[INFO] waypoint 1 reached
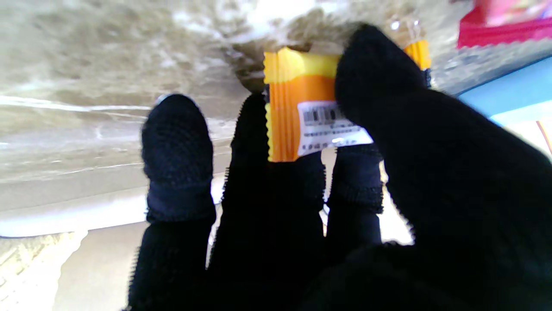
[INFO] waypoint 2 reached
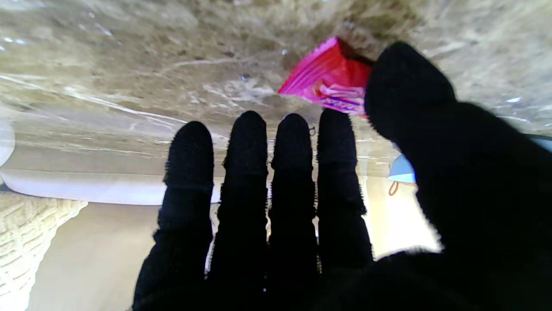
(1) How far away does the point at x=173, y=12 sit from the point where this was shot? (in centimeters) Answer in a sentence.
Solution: Its depth is about 7.5 centimeters.
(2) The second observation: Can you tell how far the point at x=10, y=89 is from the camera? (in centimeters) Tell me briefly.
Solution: Close to 14.2 centimeters.
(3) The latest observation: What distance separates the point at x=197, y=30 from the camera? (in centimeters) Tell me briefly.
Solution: About 8.2 centimeters.
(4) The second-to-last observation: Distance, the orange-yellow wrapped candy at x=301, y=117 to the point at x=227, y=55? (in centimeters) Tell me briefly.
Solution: 3.5 centimeters or so.
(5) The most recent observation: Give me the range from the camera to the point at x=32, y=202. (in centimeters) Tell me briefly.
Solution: Looks like 38.9 centimeters.
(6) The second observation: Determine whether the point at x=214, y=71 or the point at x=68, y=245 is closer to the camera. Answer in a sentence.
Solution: The point at x=214, y=71 is closest.
